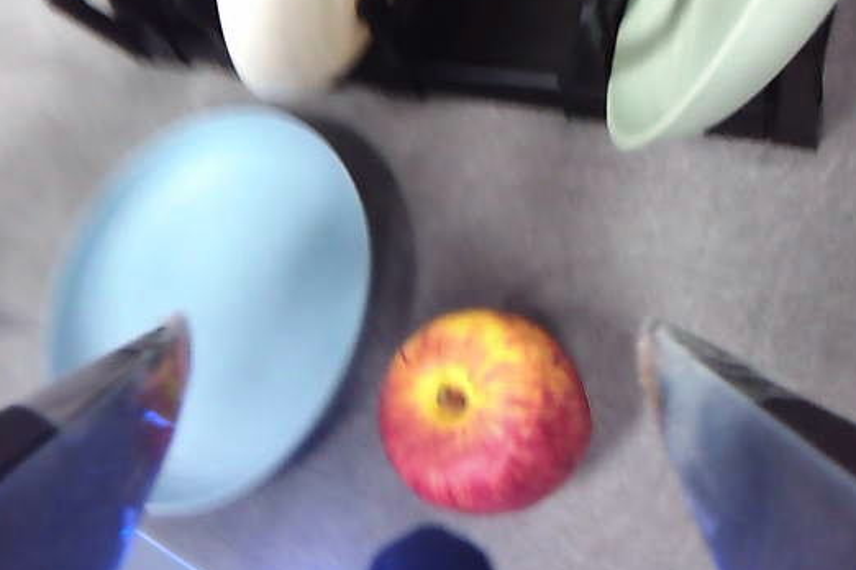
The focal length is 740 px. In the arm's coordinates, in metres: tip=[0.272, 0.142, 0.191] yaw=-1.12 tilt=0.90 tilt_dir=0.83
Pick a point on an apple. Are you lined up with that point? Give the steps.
Apple: pixel (484, 403)
Where the gripper would land if it went straight down: (615, 451)
Offset right in the image ≈ -0.028 m
Offset up in the image ≈ 0.008 m
Image right, in the arm's axes = (cos(yaw), sin(yaw)) = (cos(-1.12), sin(-1.12)) = (0.436, -0.900)
Image up, in the arm's axes = (-sin(yaw), cos(yaw)) = (0.900, 0.436)
Move = offset right · image right + offset up · image up = -0.028 · (0.436, -0.900) + 0.008 · (0.900, 0.436) = (-0.005, 0.029) m
Goal = tip + move = (0.272, 0.142) + (-0.005, 0.029) = (0.267, 0.171) m
Distance to move = √((-0.005)² + 0.029²) = 0.029 m
Lined up (within 0.02 m)? 0.029 ≥ 0.02, so no
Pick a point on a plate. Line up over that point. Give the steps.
Plate: pixel (230, 226)
Where the gripper would land if it went straight down: (615, 451)
Offset right in the image ≈ -0.192 m
Offset up in the image ≈ 0.122 m
Image right, in the arm's axes = (cos(yaw), sin(yaw)) = (cos(-1.12), sin(-1.12)) = (0.436, -0.900)
Image up, in the arm's axes = (-sin(yaw), cos(yaw)) = (0.900, 0.436)
Move = offset right · image right + offset up · image up = -0.192 · (0.436, -0.900) + 0.122 · (0.900, 0.436) = (0.026, 0.226) m
Goal = tip + move = (0.272, 0.142) + (0.026, 0.226) = (0.298, 0.368) m
Distance to move = √(0.026² + 0.226²) = 0.227 m
Lined up to begin with (within 0.02 m)? 0.227 ≥ 0.02, so no
